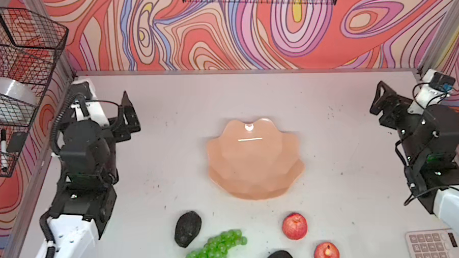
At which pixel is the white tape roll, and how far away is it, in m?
(2, 99), 0.709 m
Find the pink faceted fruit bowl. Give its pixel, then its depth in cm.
(257, 160), 100.5 cm
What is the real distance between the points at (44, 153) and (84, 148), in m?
0.63
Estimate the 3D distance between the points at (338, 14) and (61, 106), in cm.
91.4
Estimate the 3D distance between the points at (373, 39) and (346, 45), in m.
0.09
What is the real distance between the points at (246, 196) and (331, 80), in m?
0.54
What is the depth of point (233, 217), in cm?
91.6
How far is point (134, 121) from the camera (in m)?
0.72
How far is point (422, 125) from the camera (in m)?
0.64
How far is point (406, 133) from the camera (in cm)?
71.2
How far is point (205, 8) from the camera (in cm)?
110.0
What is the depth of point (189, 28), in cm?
115.3
